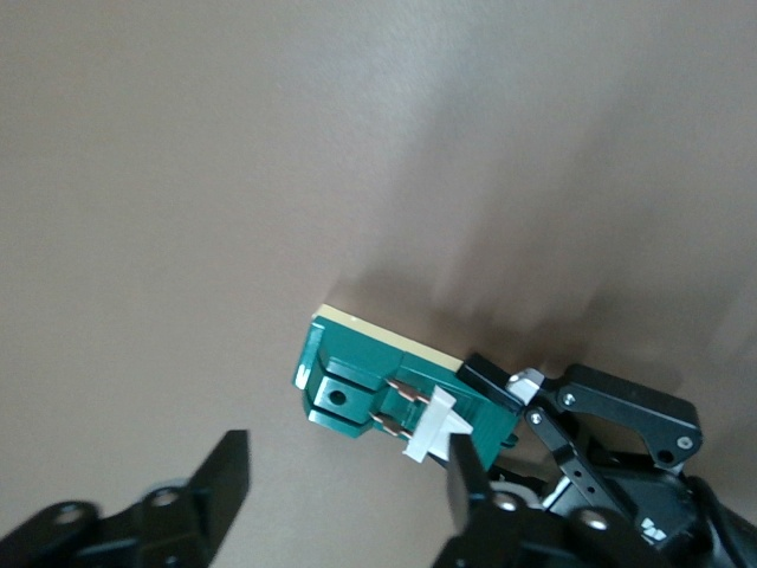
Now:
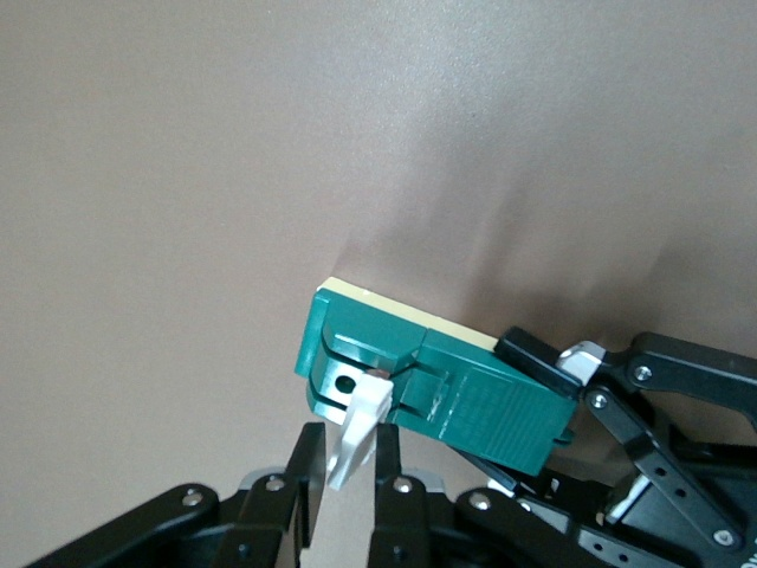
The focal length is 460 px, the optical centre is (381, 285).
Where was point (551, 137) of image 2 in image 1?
[510, 204]
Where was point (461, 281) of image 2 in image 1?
[433, 313]
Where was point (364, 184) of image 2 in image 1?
[355, 230]
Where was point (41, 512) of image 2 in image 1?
[53, 493]
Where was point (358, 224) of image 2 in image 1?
[349, 262]
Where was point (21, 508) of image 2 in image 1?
[34, 488]
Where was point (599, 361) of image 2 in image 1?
[537, 387]
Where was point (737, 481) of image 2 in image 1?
[631, 481]
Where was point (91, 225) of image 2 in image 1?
[112, 247]
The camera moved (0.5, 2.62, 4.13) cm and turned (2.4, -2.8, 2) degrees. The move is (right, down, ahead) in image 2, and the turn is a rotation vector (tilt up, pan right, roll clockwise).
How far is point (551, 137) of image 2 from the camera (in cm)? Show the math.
Same point in image 1: (510, 204)
Lens distortion: small
Corrected for the turn = (510, 204) rotated by (-2.4, 2.8, -2) degrees = (531, 218)
Parallax in y = 218 - 137 = 81 px
Pixels from centre = 218 - 285 = -67 px
Depth = (focal length * move down - pixels from centre * move ahead) / parallax = (460 * 2.62 - (-67) * 4.13) / 81 = (1205.2 - (-276.71)) / 81 = 1481.91 / 81 = 18.3 cm
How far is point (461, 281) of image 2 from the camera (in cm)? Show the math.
Same point in image 1: (433, 313)
Lens distortion: small
Corrected for the turn = (433, 313) rotated by (-2.4, 2.8, -2) degrees = (457, 330)
Parallax in y = 330 - 281 = 49 px
Pixels from centre = 330 - 285 = 45 px
Depth = (focal length * move down - pixels from centre * move ahead) / parallax = (460 * 2.62 - 45 * 4.13) / 49 = (1205.2 - 185.85) / 49 = 1019.35 / 49 = 20.8 cm
